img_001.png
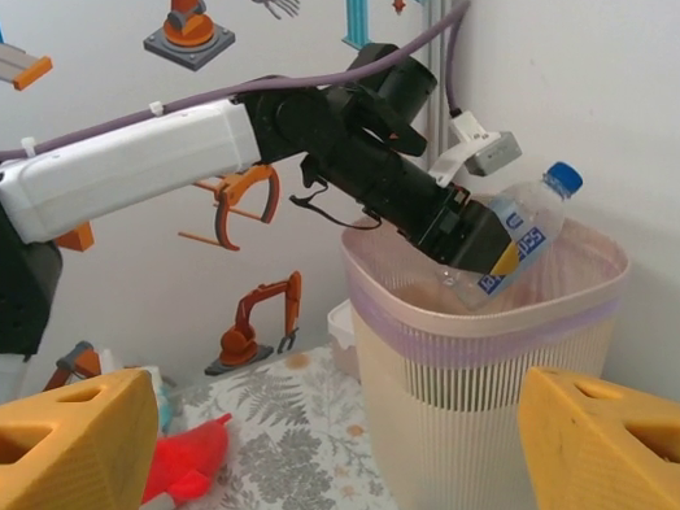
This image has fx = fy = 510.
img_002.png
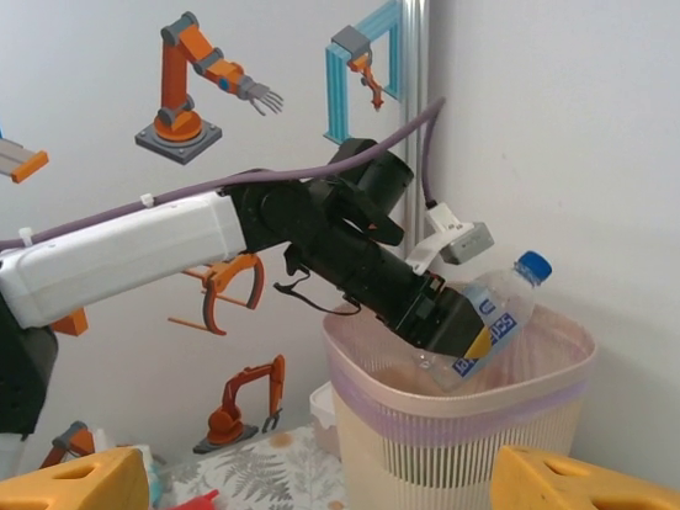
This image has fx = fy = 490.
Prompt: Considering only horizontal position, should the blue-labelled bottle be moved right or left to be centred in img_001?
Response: Left

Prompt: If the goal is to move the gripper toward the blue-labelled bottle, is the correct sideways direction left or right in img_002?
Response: Right

